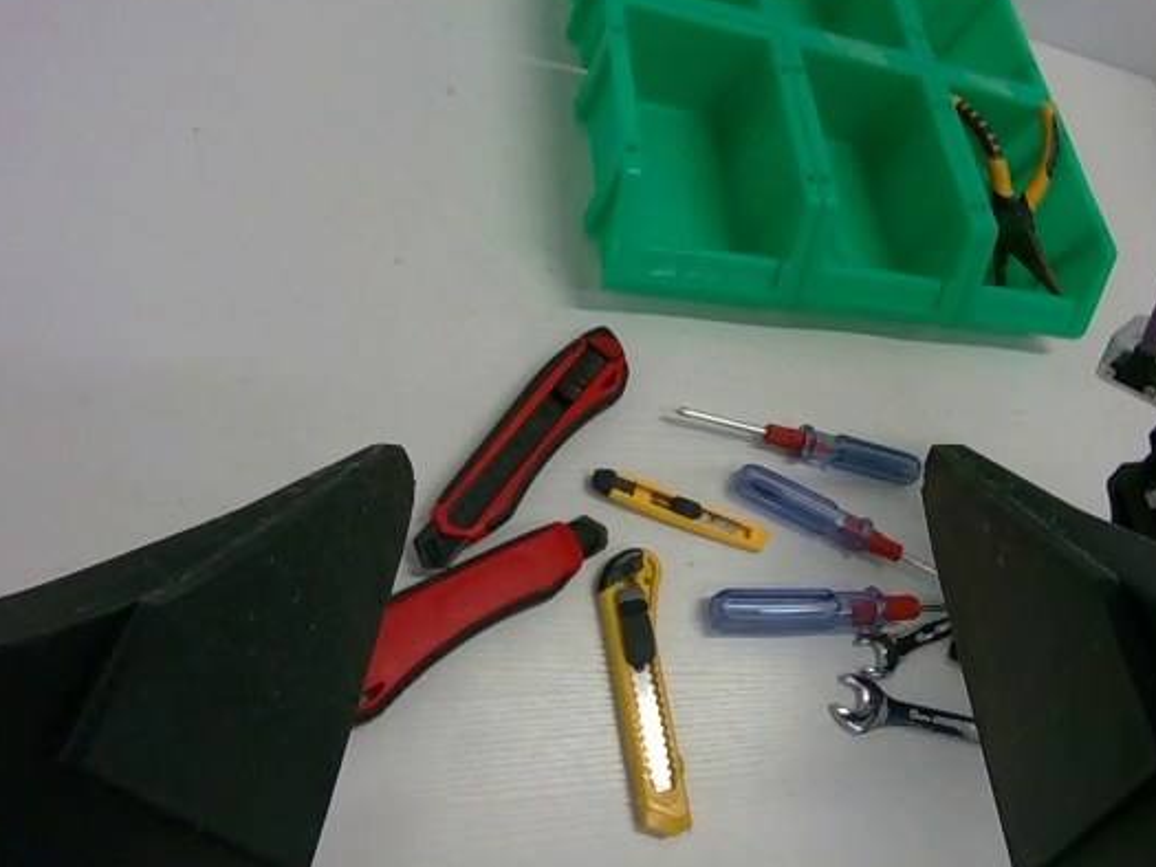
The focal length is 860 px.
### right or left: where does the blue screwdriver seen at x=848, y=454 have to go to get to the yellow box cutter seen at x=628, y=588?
left

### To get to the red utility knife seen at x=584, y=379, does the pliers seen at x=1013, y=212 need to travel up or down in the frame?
down

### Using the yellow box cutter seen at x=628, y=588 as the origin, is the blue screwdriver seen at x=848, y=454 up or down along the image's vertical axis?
up

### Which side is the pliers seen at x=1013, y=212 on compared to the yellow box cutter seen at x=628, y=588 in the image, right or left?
right

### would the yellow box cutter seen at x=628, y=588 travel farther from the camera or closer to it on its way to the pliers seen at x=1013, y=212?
farther

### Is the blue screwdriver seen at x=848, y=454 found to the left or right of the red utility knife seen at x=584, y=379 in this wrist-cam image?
right

